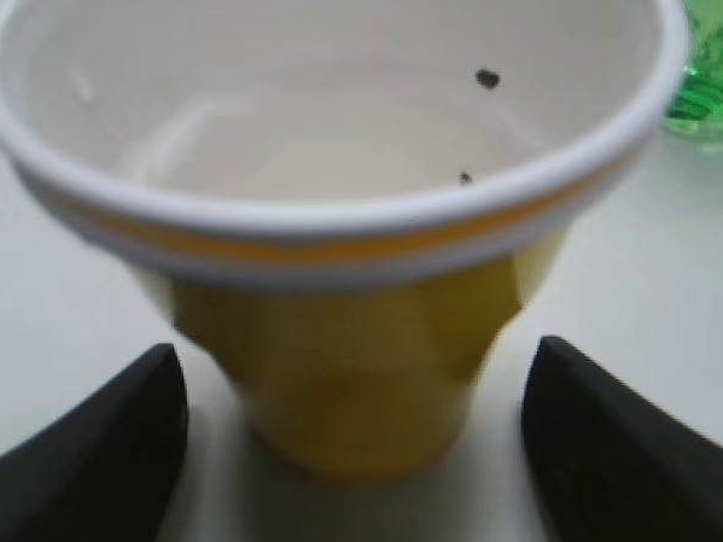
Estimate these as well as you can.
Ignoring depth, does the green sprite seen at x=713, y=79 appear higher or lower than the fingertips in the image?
Higher
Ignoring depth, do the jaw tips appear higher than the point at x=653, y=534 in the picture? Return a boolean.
True
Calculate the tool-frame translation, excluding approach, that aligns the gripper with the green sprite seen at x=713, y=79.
10.6cm right; 5.1cm up
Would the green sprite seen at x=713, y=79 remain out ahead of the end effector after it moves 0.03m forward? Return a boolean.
True
